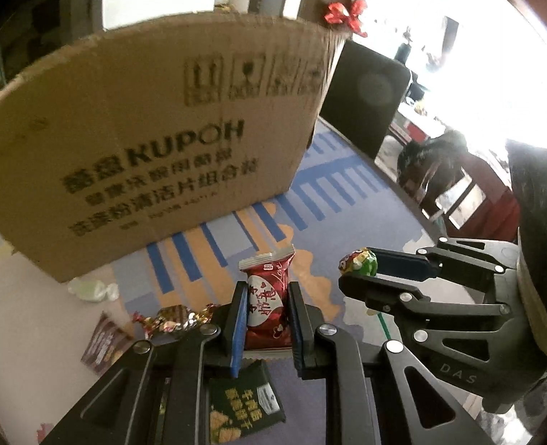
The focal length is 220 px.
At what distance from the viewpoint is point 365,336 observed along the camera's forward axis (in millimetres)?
147

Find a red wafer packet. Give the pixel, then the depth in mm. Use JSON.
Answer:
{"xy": [268, 304], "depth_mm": 108}

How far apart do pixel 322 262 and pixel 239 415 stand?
0.132 meters

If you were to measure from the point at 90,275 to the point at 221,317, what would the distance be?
0.127 metres

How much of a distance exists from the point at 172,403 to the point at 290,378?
10.7 cm

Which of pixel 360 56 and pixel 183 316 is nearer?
pixel 183 316

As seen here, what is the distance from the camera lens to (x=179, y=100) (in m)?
0.081

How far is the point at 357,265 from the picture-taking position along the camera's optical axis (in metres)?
0.138

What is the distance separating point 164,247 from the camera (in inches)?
6.28

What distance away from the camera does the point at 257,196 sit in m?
0.185

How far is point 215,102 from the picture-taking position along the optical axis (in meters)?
0.092

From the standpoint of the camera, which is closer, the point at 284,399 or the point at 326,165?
the point at 284,399

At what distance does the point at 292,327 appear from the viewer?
0.092m

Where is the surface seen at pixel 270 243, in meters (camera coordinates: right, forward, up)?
(-0.003, 0.180, -0.017)

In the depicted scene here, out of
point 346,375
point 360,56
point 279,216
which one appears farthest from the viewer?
point 360,56

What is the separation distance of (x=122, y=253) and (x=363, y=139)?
0.633 meters

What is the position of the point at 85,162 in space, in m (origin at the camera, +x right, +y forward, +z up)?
(-0.086, 0.072, 0.029)

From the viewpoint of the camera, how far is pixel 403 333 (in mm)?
83
